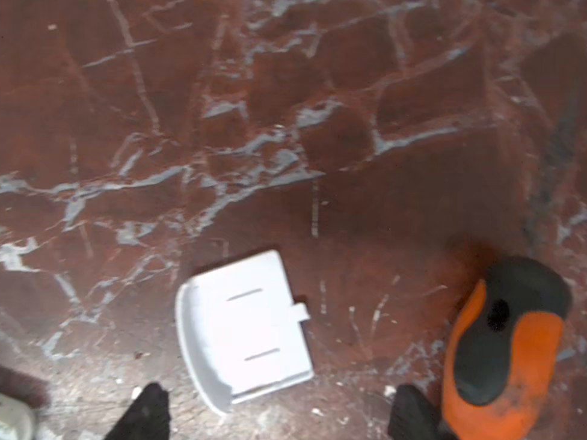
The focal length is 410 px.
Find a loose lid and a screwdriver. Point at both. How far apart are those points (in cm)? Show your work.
Loose lid: at (243, 326), depth ~ 15.7 cm
Screwdriver: at (506, 344), depth ~ 13.4 cm
Offset across the image ~ 8.9 cm
Depth offset = 15.7 - 13.4 = 2.3 cm
Straight-line distance = sqrt(offset across the image**2 + depth offset**2) = sqrt(8.9**2 + 2.3**2) = 9.2 cm
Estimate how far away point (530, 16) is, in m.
0.15
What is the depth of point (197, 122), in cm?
15.8
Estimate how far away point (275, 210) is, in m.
0.16
